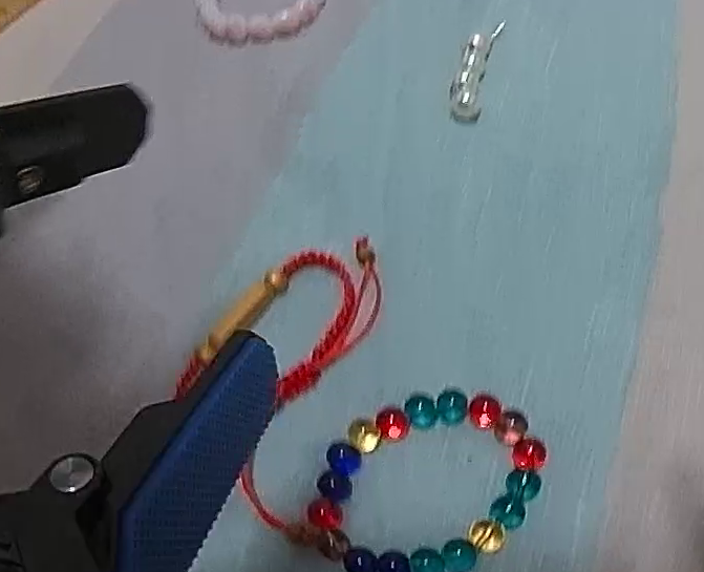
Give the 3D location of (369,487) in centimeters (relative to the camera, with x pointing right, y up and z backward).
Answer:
(0.3, -6.0, -18.7)

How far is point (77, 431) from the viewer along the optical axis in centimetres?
20.6

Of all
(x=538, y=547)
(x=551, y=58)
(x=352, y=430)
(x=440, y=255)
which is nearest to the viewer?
(x=538, y=547)

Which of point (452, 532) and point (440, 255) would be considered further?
point (440, 255)

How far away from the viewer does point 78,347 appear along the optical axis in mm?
222

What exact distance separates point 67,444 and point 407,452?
0.383ft

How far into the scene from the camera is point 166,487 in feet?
0.273

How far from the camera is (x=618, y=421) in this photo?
0.178m

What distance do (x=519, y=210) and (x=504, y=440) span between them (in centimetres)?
8.1

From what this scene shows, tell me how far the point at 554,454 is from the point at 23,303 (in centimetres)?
20.0

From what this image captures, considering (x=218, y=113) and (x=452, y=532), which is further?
(x=218, y=113)

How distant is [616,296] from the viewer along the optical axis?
19.6 cm

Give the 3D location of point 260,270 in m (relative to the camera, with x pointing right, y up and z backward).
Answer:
(-0.032, 0.005, -0.226)

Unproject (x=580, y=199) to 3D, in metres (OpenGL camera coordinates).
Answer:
(0.080, 0.029, -0.214)

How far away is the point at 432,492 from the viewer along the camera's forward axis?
0.182 meters

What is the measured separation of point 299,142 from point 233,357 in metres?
0.156

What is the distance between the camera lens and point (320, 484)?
7.38 inches

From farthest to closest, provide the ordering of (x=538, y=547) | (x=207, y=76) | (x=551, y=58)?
(x=207, y=76), (x=551, y=58), (x=538, y=547)

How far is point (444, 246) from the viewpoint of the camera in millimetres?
217

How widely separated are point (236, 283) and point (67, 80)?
15.7 cm

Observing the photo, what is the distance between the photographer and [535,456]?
178 millimetres

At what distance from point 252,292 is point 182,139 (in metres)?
0.085

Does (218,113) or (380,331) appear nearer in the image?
(380,331)
